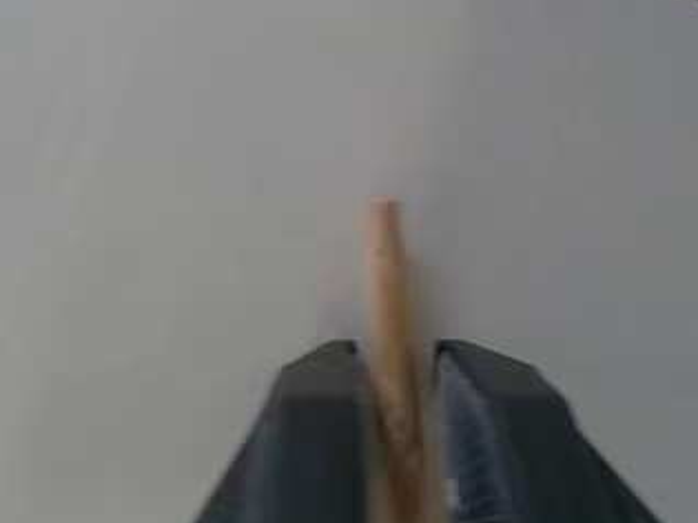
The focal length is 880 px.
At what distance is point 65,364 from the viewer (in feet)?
0.32

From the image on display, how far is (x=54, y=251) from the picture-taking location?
0.10 m

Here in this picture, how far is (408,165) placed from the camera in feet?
0.36

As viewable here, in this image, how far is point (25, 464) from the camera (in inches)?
3.72

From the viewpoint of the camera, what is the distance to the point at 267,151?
10.6cm

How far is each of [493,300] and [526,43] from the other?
3.5 centimetres

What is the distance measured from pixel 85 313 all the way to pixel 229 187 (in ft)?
0.07

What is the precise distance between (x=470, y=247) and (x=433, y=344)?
0.042 ft

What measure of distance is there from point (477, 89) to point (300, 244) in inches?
1.21

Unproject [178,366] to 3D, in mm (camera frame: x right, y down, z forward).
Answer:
(-19, 12, 99)

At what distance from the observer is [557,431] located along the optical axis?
0.08 meters

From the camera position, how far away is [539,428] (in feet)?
0.25

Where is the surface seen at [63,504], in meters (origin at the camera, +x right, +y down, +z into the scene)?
(-0.031, 0.027, 0.094)

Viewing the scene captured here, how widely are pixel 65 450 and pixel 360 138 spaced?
50 mm

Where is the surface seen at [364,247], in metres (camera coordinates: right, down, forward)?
(0.002, -0.002, 0.107)

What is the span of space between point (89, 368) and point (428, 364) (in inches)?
1.55

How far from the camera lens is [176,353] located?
3.92 inches

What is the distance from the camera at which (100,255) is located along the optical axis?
100 millimetres
